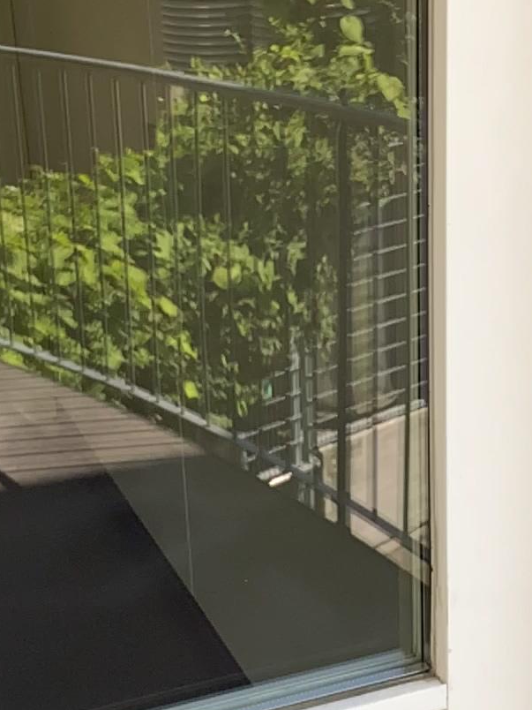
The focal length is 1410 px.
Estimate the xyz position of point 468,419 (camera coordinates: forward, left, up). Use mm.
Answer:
(1058, -152, -49)

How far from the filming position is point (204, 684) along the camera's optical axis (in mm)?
2933

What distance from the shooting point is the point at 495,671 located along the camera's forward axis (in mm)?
1141

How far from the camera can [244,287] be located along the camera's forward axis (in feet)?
7.50

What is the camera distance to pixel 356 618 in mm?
2199

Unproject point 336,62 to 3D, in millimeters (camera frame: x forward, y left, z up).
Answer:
(1804, -91, 373)

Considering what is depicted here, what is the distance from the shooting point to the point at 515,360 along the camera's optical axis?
1058 millimetres

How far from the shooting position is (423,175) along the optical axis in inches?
40.2

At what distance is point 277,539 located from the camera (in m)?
2.35

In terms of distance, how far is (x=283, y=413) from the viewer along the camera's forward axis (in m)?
2.26

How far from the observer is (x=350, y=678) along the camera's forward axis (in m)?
1.13
